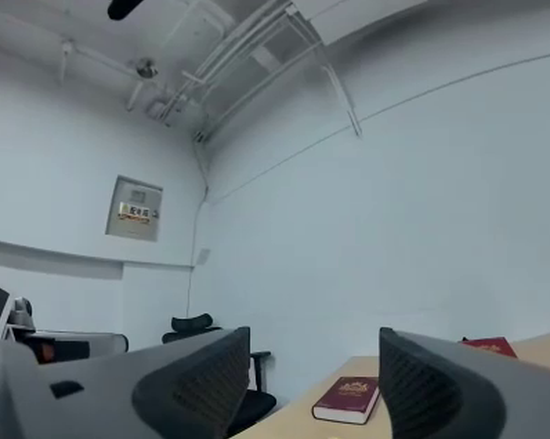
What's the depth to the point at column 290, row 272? About 1316 mm.
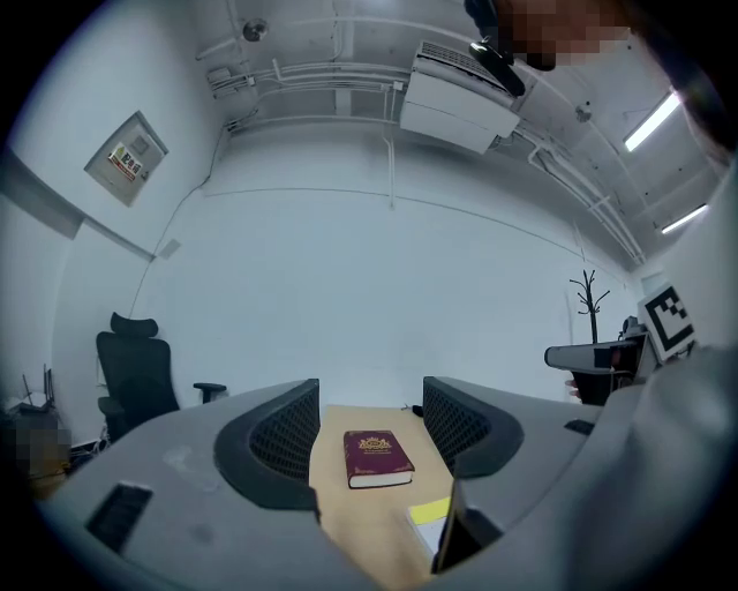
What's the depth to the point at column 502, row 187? About 1373 mm.
